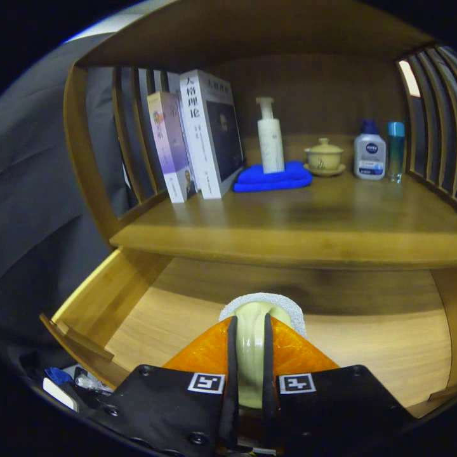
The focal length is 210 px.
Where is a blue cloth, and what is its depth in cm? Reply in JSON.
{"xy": [294, 178], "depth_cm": 34.3}
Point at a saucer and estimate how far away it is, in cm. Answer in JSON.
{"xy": [339, 170], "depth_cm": 37.4}
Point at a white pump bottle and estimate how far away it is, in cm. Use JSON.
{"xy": [268, 127], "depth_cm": 33.8}
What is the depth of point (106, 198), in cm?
25.3
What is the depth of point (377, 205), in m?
0.257
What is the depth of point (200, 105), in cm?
25.0
